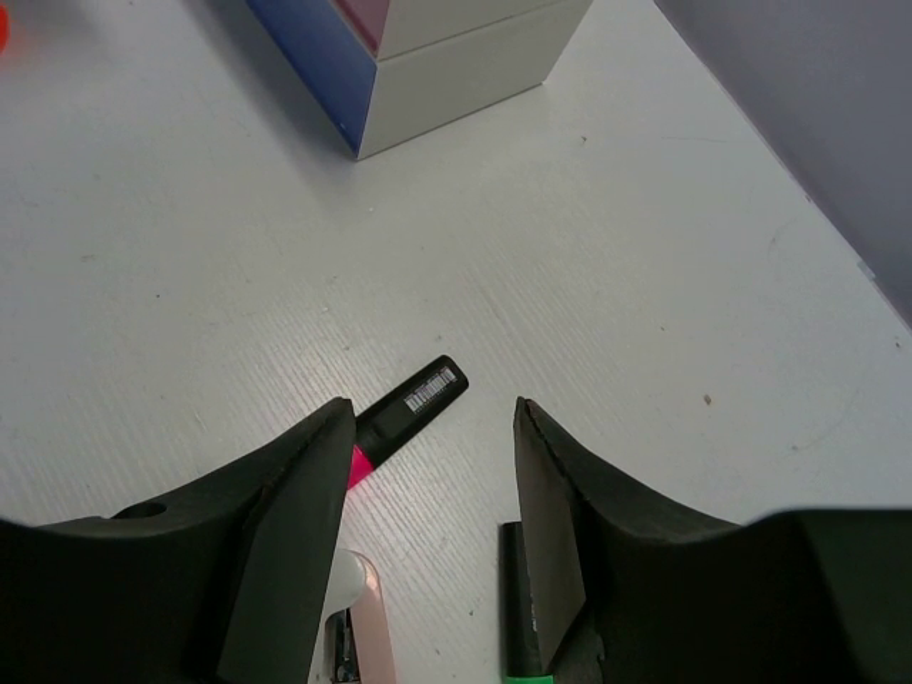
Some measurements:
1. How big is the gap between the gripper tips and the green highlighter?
0.173m
